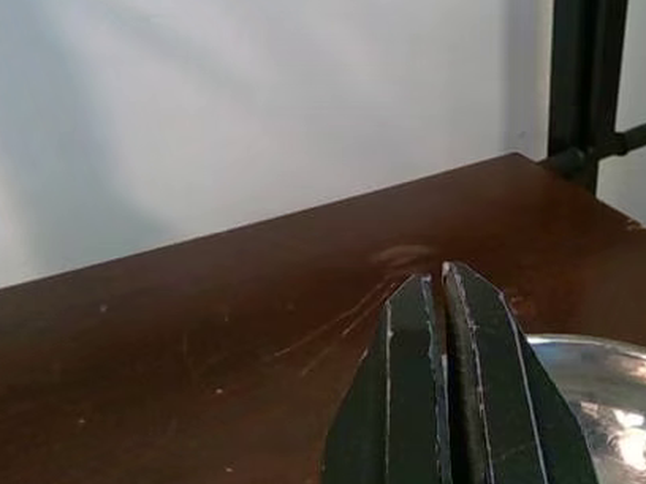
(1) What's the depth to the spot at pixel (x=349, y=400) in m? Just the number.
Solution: 0.080
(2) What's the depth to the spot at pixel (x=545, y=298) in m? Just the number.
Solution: 0.416
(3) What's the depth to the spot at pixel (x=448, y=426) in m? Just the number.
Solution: 0.075
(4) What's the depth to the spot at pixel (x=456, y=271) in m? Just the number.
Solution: 0.095
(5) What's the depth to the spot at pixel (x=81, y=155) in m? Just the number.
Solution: 0.776
